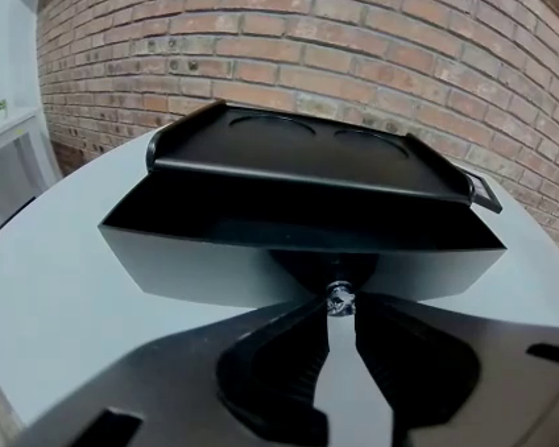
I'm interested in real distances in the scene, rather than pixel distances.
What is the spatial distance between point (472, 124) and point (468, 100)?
6.5 cm

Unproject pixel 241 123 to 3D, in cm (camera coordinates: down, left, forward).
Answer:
(-9.7, 4.1, 18.5)

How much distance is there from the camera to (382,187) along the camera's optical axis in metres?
0.124

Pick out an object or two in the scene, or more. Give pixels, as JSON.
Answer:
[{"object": "drawer", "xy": [177, 263]}]

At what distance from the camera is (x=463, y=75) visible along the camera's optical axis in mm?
244

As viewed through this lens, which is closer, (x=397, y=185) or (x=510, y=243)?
(x=397, y=185)

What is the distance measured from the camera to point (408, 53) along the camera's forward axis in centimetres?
27.1

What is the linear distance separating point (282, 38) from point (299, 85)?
118mm

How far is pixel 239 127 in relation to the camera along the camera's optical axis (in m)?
0.176

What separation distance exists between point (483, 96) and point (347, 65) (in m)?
0.354

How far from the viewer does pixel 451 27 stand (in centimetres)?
18.9

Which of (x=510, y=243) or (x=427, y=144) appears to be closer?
(x=510, y=243)

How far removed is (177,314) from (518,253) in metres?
0.391

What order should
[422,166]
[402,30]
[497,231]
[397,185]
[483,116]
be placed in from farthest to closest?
[483,116] → [402,30] → [497,231] → [422,166] → [397,185]

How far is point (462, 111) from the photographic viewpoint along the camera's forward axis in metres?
0.295

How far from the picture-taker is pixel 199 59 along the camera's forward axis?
0.438m

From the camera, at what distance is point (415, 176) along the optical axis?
13.3 centimetres

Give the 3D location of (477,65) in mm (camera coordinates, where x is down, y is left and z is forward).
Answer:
(-357, -428, 211)
